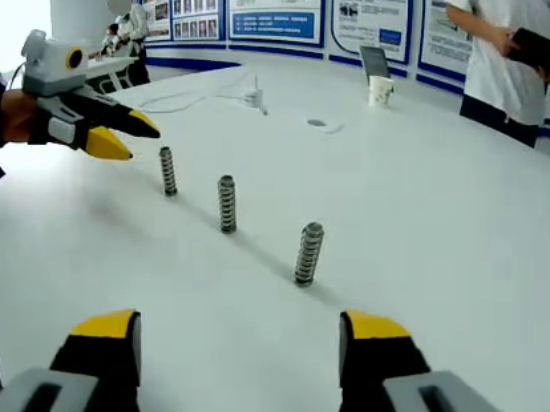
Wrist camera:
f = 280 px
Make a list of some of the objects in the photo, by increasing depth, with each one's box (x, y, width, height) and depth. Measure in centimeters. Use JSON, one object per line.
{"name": "metal spring", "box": [295, 222, 29, 64], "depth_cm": 18.4}
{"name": "metal spring", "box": [218, 175, 18, 59], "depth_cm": 24.2}
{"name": "metal spring", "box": [159, 146, 19, 51], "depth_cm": 30.5}
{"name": "white paper cup", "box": [368, 76, 25, 30], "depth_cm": 65.9}

